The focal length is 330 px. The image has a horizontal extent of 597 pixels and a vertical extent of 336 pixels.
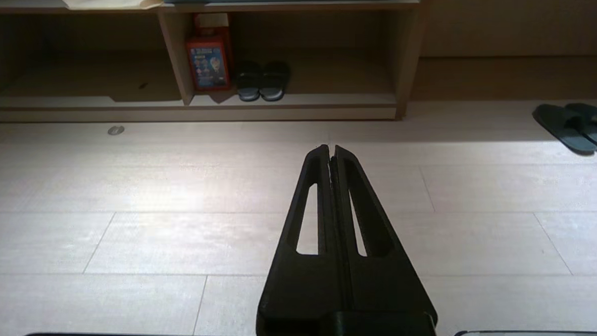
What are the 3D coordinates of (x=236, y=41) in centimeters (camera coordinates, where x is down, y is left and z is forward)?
(-60.6, 29.9, 157.3)

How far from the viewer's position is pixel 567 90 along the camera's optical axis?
138.7 centimetres

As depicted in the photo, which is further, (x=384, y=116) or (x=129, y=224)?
(x=384, y=116)

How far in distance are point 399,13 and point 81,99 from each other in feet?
4.12

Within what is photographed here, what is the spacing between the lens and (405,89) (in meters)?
1.18

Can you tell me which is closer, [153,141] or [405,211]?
[405,211]

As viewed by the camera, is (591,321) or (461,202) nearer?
(591,321)

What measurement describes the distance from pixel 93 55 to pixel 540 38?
84.02 inches

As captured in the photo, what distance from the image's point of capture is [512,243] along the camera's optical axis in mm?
869

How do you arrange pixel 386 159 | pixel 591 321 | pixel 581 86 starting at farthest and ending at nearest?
pixel 581 86, pixel 386 159, pixel 591 321

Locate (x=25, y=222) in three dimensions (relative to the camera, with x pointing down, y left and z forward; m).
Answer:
(0.159, 0.801, 0.958)

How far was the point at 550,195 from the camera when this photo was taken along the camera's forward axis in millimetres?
988

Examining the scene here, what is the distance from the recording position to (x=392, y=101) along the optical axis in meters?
1.23

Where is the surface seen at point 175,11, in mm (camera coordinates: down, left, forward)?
(-483, 381, 1017)

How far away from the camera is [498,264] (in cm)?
82.5

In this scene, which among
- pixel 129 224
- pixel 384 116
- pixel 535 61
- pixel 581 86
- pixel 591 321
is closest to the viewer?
pixel 591 321

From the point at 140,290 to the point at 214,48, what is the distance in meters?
0.84

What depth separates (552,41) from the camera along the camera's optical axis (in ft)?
5.12

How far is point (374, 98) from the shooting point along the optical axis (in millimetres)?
1251

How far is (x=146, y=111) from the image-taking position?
1.26 meters

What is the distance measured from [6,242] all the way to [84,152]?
14.84 inches

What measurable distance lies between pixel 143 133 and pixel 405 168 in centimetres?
96.3

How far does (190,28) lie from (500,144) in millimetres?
1211
